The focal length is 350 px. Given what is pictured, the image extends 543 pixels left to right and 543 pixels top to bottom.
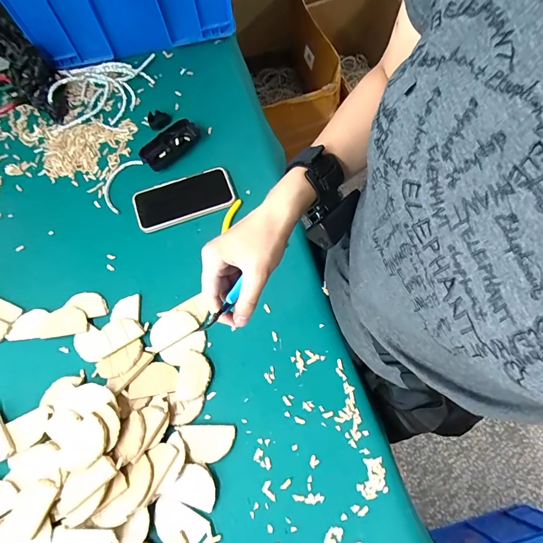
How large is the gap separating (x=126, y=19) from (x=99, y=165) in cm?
39.8

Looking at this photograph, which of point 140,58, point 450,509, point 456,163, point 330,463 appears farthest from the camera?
point 450,509

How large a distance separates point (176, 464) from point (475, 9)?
0.50 m

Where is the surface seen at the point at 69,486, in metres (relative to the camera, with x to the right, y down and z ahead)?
(-0.241, 0.256, 0.417)

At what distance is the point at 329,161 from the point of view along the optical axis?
33.0 centimetres

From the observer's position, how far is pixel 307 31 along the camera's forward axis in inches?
51.62

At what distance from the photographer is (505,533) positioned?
94.6cm

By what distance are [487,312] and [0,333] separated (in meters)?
0.62

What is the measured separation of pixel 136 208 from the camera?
57.6 cm

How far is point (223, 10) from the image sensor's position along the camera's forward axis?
0.67m

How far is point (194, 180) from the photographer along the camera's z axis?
0.60m

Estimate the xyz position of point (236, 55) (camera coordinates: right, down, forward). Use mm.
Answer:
(-71, -444, 719)

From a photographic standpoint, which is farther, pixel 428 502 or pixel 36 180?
pixel 428 502

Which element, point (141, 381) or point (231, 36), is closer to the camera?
point (141, 381)

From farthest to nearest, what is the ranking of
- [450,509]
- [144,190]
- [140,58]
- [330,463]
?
[450,509] > [140,58] > [144,190] > [330,463]

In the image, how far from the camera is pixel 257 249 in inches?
12.14

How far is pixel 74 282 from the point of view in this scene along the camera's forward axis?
548 millimetres

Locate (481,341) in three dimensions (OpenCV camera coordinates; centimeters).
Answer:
(10.9, 3.6, 18.2)

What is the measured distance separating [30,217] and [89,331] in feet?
0.80

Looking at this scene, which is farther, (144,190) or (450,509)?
(450,509)

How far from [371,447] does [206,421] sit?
0.22 metres

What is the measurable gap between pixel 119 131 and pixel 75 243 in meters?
0.23

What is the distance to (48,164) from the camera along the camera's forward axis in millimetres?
628
